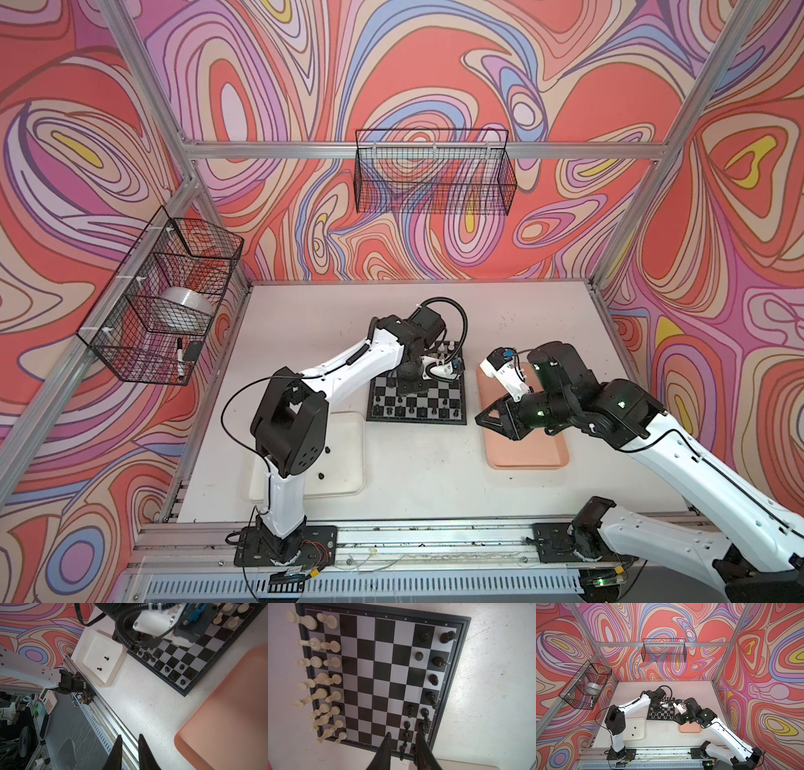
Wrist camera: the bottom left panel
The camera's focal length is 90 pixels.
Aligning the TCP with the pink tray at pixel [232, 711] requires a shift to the right.
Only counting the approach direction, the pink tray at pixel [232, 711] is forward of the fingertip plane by 4.1 inches.
